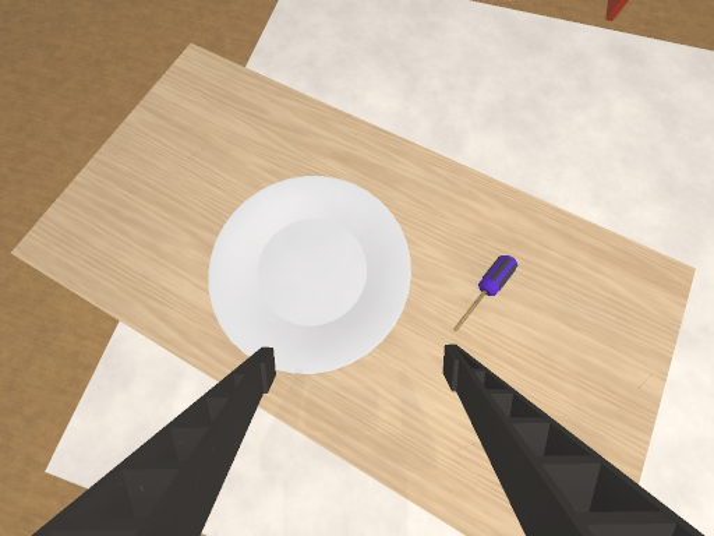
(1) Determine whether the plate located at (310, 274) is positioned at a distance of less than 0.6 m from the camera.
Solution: yes
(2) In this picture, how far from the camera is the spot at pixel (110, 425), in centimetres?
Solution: approximately 26.0 cm
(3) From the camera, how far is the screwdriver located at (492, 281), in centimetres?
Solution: approximately 26.7 cm
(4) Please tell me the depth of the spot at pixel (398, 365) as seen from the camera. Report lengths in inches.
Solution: approximately 10.6 in
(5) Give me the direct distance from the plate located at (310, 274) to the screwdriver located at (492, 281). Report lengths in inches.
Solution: approximately 7.1 in
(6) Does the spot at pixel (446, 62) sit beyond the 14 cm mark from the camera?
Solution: yes
